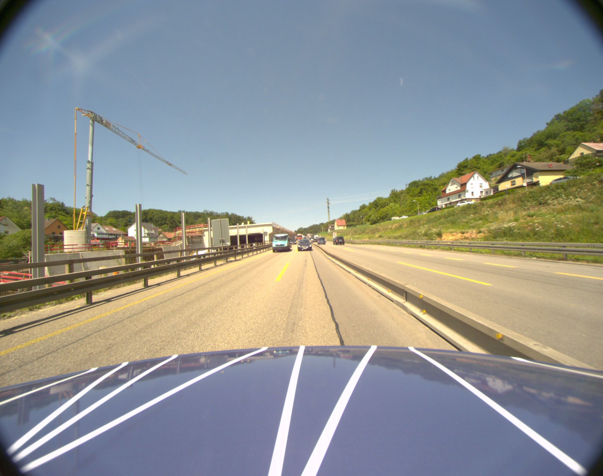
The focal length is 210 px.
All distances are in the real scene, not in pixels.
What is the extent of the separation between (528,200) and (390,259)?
3085cm

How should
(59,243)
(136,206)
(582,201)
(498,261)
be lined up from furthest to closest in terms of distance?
(59,243), (582,201), (136,206), (498,261)

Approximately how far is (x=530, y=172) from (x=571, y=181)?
114 feet

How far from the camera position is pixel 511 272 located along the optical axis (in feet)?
29.1

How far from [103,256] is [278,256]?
31.8 meters

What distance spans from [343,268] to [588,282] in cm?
796

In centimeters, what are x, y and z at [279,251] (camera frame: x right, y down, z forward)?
(-313, 150, 2854)

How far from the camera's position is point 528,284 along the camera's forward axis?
6.79 m

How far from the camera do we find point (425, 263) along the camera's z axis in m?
12.2

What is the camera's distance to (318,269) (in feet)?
36.1

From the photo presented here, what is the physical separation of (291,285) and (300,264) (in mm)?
5813

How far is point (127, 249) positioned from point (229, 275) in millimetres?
40663

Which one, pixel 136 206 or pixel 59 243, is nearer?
pixel 136 206

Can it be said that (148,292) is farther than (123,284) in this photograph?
Yes

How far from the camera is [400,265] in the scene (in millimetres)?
11852

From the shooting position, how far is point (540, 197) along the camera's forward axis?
2921 centimetres

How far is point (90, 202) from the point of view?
4178 centimetres

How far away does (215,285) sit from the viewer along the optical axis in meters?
8.14

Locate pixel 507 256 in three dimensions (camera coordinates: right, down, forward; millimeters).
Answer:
(13302, 1043, 13784)

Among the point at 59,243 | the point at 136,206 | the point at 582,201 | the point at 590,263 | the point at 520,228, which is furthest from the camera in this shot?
the point at 59,243

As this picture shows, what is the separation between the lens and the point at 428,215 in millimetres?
58561

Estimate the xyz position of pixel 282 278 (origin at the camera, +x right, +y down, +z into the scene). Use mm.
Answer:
(-882, 1610, 9068)

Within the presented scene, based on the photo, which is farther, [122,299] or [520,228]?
[520,228]
